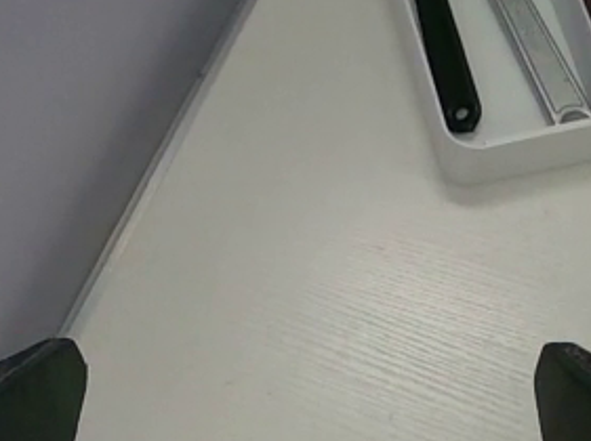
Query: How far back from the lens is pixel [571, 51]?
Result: I'd estimate 19.7 in.
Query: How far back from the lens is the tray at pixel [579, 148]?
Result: I'd estimate 17.9 in.
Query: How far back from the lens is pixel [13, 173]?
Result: I'd estimate 17.0 in.
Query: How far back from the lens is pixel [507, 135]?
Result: I'd estimate 18.8 in.
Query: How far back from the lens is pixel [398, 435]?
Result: I'd estimate 16.2 in.
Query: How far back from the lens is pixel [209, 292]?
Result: I'd estimate 18.2 in.
